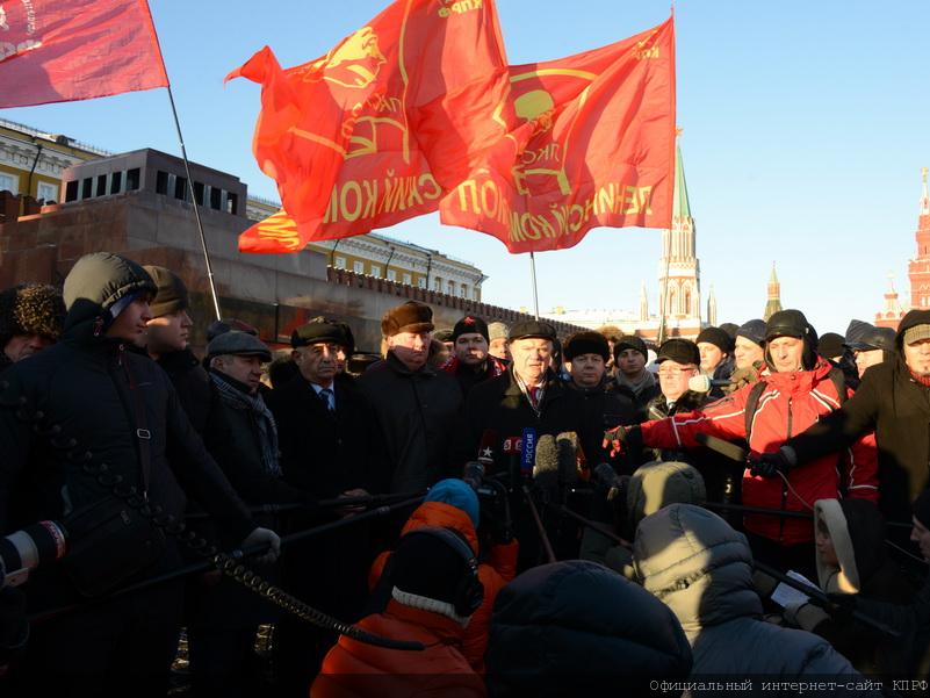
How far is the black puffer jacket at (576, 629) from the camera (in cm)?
147.2
